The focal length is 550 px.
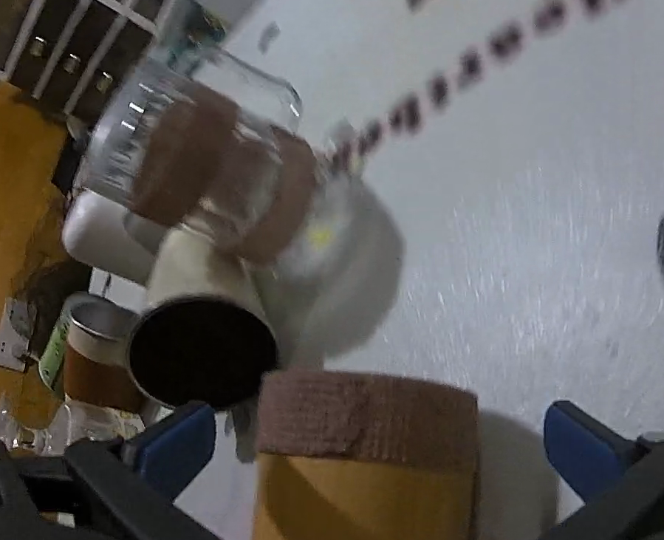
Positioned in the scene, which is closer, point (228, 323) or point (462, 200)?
point (462, 200)

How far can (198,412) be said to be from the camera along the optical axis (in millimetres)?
124

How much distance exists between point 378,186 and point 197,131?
3.70 inches

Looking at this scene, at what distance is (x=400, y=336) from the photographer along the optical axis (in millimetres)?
226

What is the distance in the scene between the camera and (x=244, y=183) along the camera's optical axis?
0.26m

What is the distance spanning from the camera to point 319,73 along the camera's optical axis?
377 mm

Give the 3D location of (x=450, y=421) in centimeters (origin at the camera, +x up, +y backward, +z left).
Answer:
(-4.2, -14.4, -3.2)

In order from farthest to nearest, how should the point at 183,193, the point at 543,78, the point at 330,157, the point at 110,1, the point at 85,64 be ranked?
the point at 85,64 > the point at 110,1 > the point at 330,157 > the point at 183,193 > the point at 543,78

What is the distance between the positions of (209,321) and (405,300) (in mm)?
102

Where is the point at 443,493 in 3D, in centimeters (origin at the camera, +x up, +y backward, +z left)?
(-6.1, -13.8, -2.9)

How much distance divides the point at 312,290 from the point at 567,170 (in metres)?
0.15

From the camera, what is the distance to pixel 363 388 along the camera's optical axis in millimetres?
141

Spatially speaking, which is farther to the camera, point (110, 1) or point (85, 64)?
point (85, 64)

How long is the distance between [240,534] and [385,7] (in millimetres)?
335

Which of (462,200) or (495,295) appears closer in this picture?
(495,295)

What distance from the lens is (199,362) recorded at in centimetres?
28.5

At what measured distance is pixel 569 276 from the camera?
0.566ft

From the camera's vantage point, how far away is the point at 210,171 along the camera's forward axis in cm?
25.1

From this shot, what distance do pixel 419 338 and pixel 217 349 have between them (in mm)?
116

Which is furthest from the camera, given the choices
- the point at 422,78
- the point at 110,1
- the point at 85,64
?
the point at 85,64

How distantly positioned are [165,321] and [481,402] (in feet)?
0.53

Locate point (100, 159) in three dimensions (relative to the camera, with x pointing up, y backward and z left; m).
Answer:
(0.053, -0.245, 0.113)

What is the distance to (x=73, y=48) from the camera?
104.3 cm
